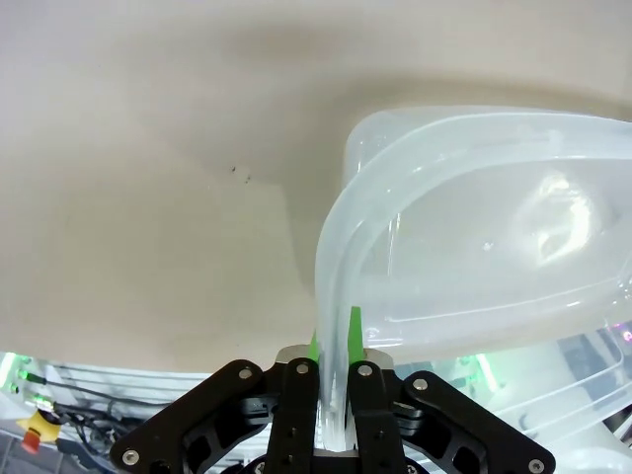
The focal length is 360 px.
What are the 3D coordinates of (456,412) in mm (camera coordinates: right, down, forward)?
(41, 50, 92)

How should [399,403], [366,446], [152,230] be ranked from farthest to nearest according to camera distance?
[152,230] → [399,403] → [366,446]

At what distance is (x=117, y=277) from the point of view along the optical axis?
195 millimetres

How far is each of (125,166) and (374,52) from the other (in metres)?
0.131

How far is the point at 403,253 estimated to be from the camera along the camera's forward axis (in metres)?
0.201

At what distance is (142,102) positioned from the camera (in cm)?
14.4

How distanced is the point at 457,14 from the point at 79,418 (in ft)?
2.368

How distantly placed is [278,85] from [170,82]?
4.9 centimetres

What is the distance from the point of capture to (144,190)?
0.167 m

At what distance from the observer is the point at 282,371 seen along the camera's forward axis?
4.48 inches

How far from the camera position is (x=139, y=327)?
218 mm

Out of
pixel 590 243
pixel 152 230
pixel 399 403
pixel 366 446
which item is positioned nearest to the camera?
pixel 366 446

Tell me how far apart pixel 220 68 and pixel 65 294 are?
178mm

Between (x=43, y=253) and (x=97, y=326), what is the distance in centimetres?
6.6

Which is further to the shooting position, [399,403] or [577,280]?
[577,280]

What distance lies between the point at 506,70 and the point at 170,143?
171mm

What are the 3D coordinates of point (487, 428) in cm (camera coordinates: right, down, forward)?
(4.8, 5.3, 8.4)

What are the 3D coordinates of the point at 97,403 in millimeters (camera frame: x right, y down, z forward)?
(-358, 264, 467)

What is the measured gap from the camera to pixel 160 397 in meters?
0.486

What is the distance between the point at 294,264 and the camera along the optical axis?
201mm

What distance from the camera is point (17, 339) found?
0.218 meters

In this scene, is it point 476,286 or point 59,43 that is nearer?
point 59,43

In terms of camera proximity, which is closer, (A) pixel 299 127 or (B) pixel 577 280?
(A) pixel 299 127
